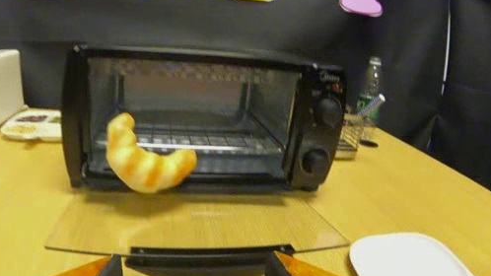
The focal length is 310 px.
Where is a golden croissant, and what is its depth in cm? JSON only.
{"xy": [148, 157], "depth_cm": 32.0}
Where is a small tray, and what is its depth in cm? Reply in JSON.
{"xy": [34, 124], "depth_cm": 51.9}
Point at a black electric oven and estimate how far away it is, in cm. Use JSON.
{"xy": [324, 109], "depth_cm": 33.5}
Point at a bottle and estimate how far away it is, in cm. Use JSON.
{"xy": [372, 83], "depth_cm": 62.1}
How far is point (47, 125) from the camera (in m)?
0.52
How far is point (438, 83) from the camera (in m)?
0.84
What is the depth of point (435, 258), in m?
0.23
